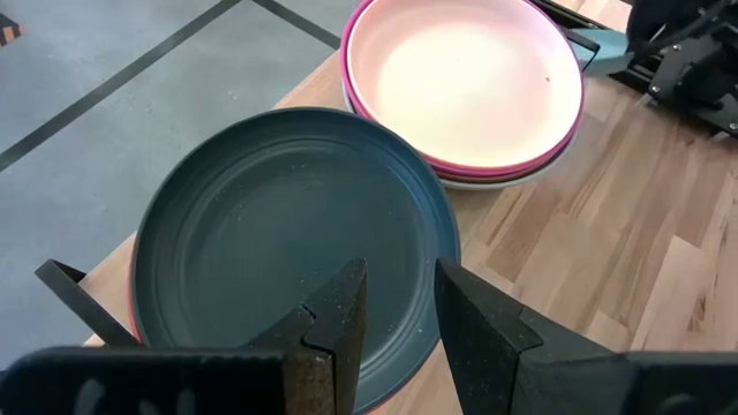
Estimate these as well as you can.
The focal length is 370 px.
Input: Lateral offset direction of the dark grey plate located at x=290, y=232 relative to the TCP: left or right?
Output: The answer is left.
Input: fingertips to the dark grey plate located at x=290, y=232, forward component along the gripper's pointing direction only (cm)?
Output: That'd be 13.1 cm.
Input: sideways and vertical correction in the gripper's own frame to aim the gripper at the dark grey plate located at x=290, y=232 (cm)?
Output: Shift 6.4 cm to the left and 4.2 cm down.
